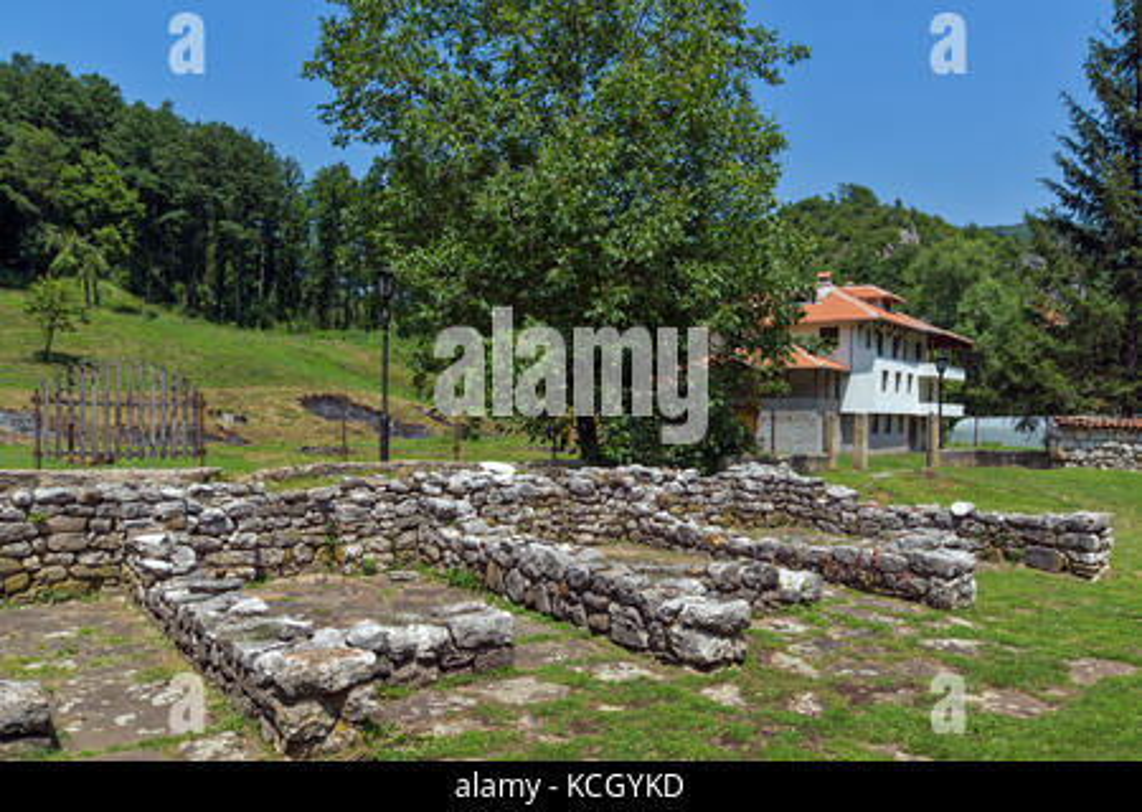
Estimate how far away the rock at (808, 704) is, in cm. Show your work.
Opposite edges: (787, 708), (823, 708)
Real size ≈ 26.5 cm
Size in the image = 823 - 787 = 36 px
Focal length ≈ 760 px
Depth = focal length · real size / size in the image = 760 · 26.5 / 36 = 559.4 cm
